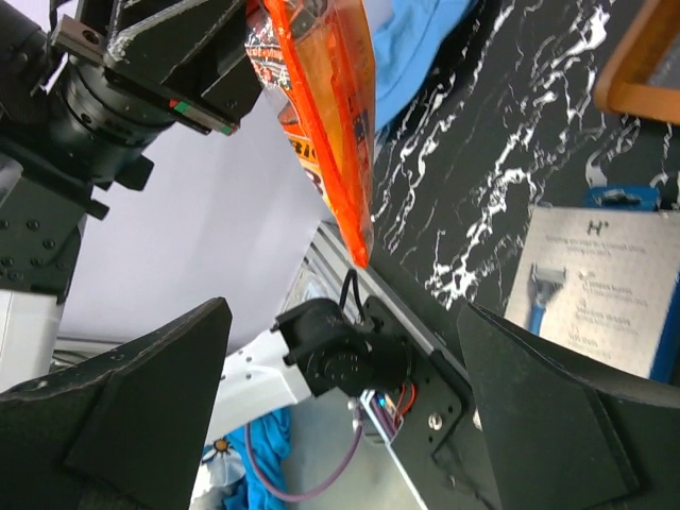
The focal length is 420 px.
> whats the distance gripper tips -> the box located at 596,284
225 mm
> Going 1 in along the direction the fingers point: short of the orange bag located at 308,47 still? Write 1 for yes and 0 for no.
1
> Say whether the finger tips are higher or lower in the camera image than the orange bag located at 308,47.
lower
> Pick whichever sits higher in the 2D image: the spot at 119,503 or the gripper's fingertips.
the gripper's fingertips
